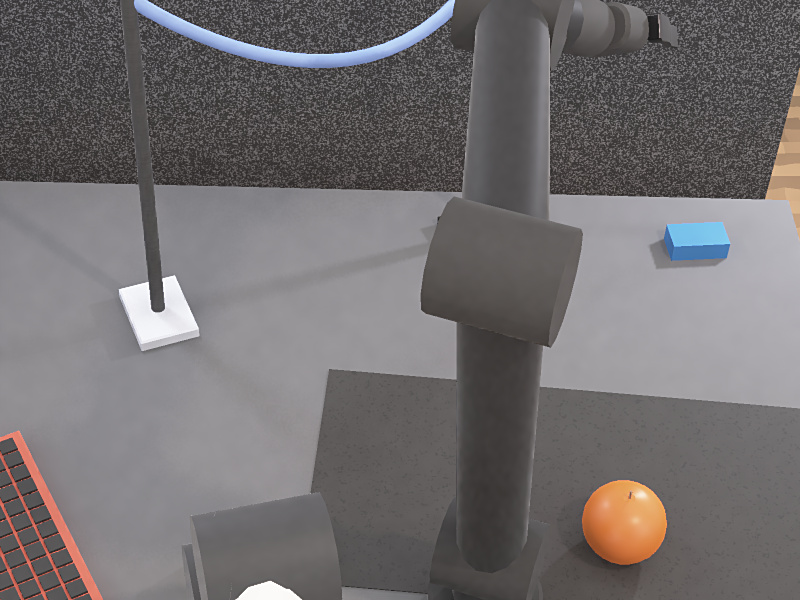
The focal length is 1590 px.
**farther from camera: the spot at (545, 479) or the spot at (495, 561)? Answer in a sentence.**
From the camera's viewpoint, the farther of the spot at (545, 479) and the spot at (495, 561) is the spot at (545, 479).

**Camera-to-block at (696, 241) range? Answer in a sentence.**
The z-distance from the camera to the block at (696, 241) is 1.81 m.

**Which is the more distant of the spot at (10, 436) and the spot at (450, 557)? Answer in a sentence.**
Comparing how far the spot at (10, 436) and the spot at (450, 557) are from the camera, the farther is the spot at (10, 436).

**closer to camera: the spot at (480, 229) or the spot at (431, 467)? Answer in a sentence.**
Of the spot at (431, 467) and the spot at (480, 229), the one nearer the lens is the spot at (480, 229).

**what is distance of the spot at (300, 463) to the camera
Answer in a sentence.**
The range from the camera to the spot at (300, 463) is 1.59 m.

